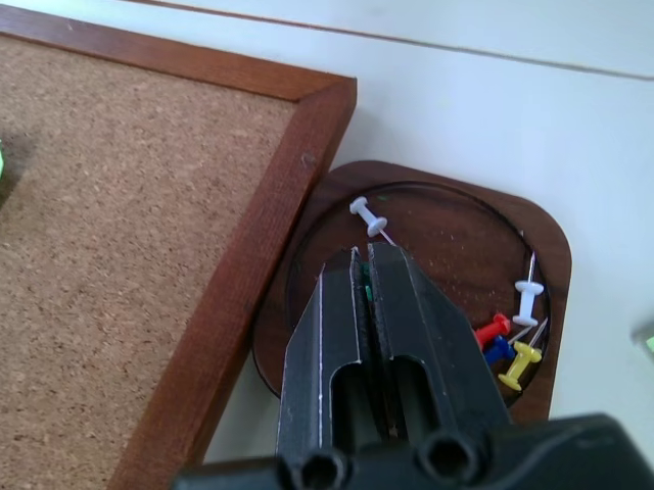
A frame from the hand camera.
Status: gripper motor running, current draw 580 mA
Prompt: What is the distance between the camera and the tray @ column 552, row 246? I need it in mm. Just the number.
Response: 130

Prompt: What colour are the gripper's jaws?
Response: Black

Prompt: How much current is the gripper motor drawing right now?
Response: 580 mA

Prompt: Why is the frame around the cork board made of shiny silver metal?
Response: It isn't; the frame looks like brown wood.

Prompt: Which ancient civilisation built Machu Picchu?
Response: The Inca

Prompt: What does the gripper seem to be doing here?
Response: It seems to be picking up push pins from a wooden dish beside a cork board.

